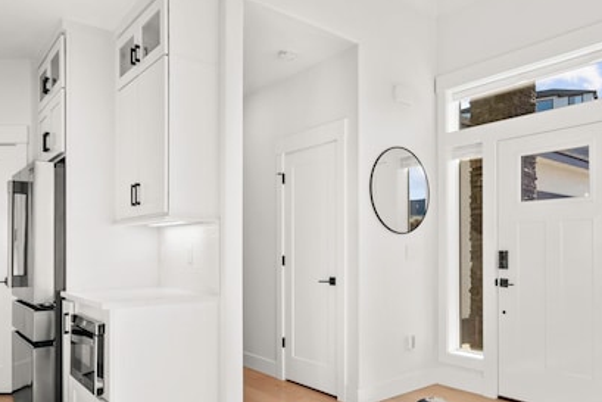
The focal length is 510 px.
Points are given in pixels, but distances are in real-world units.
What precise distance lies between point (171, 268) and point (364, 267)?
4.49 feet

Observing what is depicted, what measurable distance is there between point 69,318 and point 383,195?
2.29m

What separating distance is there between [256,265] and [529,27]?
3.07 metres

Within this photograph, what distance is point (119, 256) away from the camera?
12.2 feet

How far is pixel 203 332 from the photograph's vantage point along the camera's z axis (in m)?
3.03

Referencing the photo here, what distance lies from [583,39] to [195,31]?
2.49 m

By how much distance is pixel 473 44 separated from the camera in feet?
13.3

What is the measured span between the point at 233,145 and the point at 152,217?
0.64 meters

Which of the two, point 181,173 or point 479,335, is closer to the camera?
point 181,173

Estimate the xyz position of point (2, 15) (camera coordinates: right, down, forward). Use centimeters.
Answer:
(-191, -118, 372)

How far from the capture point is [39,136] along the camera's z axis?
4.47 metres

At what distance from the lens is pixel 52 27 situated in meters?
3.85

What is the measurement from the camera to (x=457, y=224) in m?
4.15

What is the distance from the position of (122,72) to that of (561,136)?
3.01m

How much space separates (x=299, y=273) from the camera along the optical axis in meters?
4.36

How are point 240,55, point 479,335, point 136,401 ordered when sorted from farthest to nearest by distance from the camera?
1. point 479,335
2. point 240,55
3. point 136,401

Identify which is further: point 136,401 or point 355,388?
point 355,388

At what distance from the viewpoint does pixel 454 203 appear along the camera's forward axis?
4.18 m

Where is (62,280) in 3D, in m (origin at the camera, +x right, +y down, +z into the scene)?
(-1.53, 0.53, 3.52)

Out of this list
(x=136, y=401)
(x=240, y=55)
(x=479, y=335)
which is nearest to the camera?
(x=136, y=401)

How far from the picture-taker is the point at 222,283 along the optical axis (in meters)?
3.10

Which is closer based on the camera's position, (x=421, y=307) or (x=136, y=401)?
(x=136, y=401)

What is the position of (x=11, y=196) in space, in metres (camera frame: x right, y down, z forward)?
(-2.02, -0.01, 3.92)
